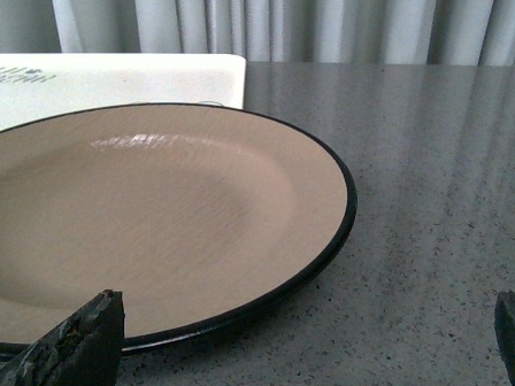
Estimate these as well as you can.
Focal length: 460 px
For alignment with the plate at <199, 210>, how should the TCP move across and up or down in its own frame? 45 millimeters left / 66 millimeters down.
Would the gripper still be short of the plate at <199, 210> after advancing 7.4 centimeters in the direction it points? Yes.
